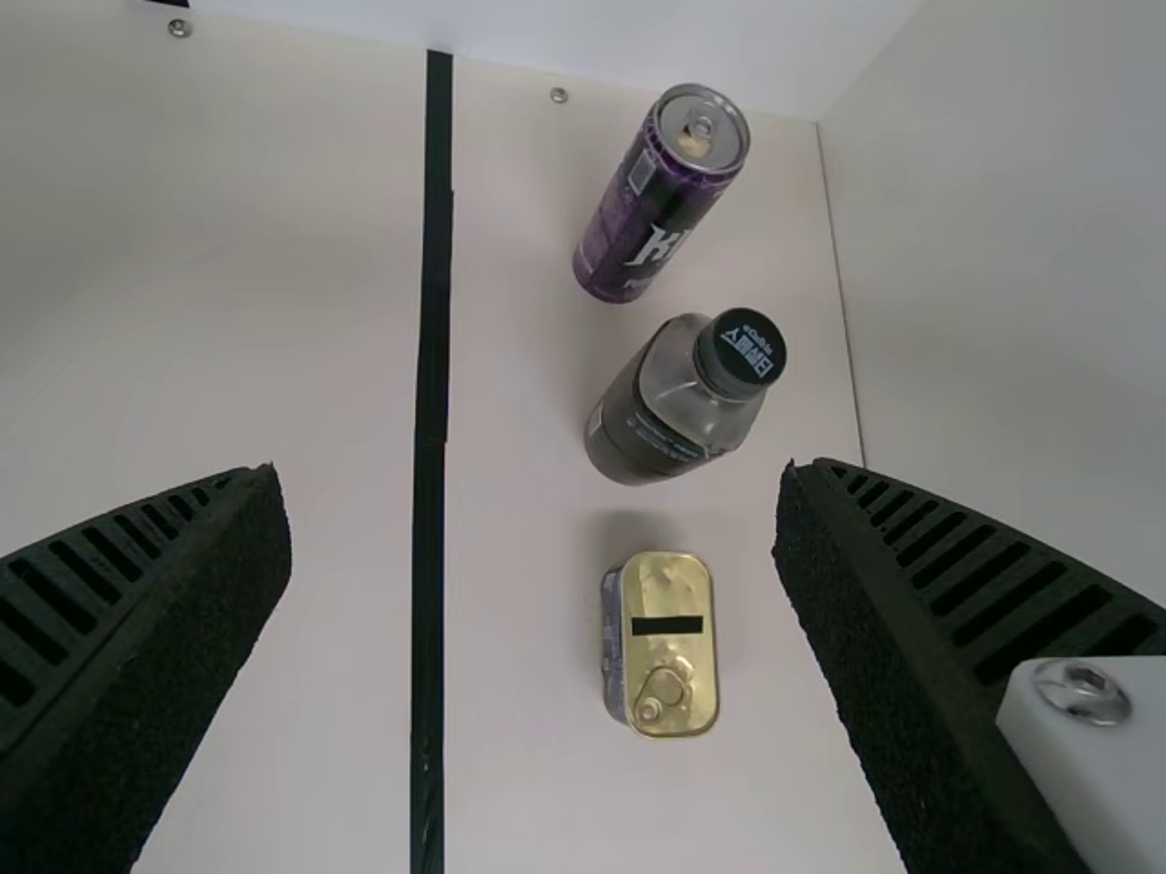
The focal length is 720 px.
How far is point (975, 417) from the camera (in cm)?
43.6
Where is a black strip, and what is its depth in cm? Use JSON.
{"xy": [427, 765], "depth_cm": 38.9}
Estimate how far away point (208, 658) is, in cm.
8.8
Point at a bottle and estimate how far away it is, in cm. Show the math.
Pixel: (682, 405)
Opposite edges: (637, 353), (739, 444)
Span in pixels = sqrt((739 - 637)^2 + (444 - 353)^2) = 137 px
Physical span: about 6.9 cm
Depth = focal length * physical span / span in pixels = 720 * 6.9 / 137 = 36.3 cm
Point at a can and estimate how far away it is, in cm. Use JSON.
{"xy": [689, 146], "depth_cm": 36.7}
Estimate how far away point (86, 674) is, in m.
0.069
